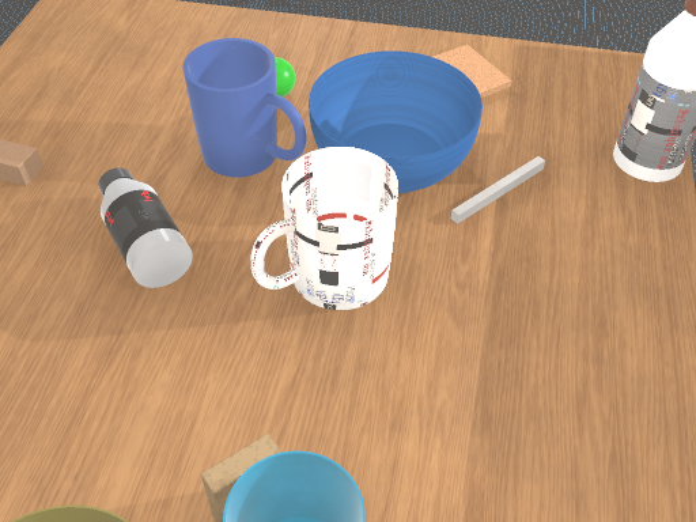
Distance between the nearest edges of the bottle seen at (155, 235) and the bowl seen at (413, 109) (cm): 13.9
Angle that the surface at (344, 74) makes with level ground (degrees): 86
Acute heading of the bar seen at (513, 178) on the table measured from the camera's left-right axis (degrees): 40
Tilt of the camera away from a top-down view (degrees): 42
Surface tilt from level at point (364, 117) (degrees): 45
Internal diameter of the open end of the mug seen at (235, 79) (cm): 7.0
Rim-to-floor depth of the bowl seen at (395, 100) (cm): 6.3
